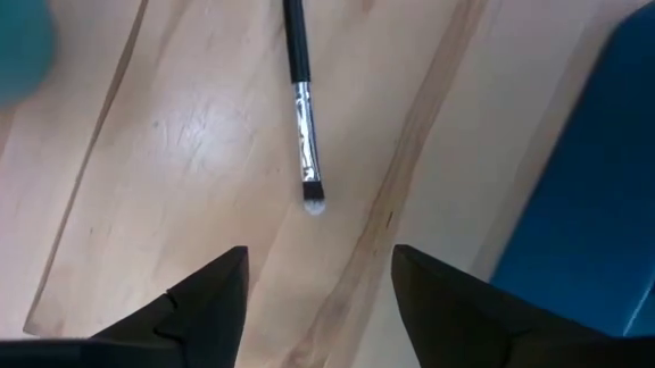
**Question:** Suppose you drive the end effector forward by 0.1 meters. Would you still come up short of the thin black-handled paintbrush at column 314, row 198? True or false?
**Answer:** false

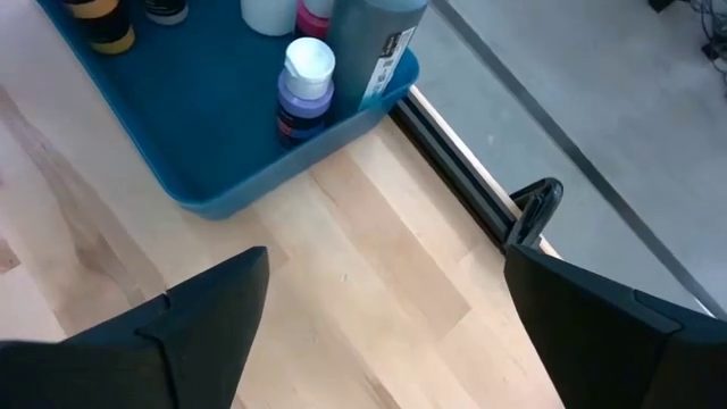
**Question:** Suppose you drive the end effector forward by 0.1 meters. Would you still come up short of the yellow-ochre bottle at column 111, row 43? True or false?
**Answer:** true

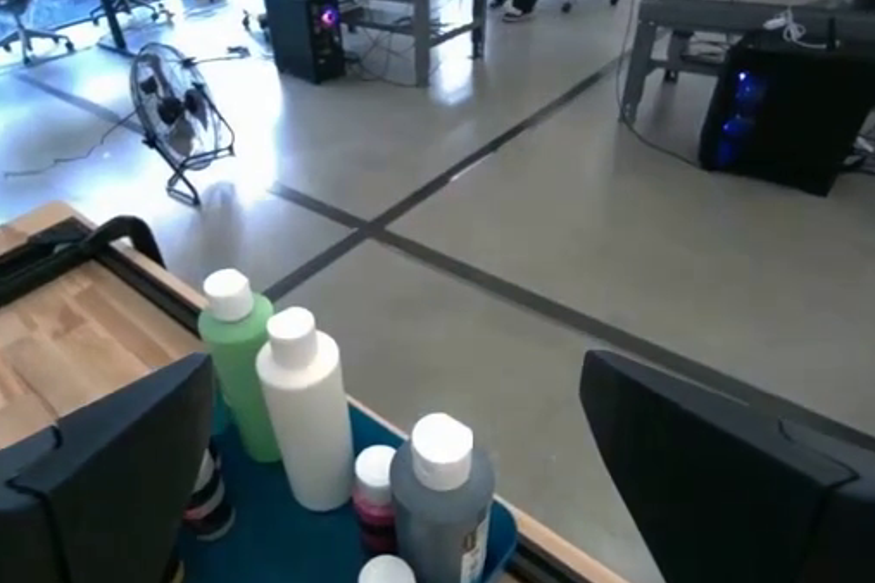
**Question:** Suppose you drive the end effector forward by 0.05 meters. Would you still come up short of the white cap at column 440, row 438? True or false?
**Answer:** true

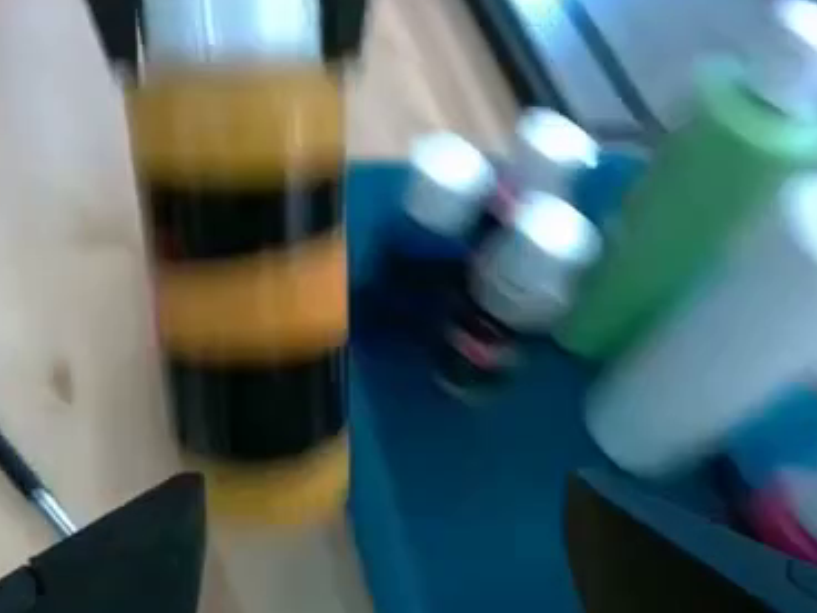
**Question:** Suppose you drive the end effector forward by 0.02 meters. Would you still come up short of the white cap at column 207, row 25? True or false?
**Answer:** false

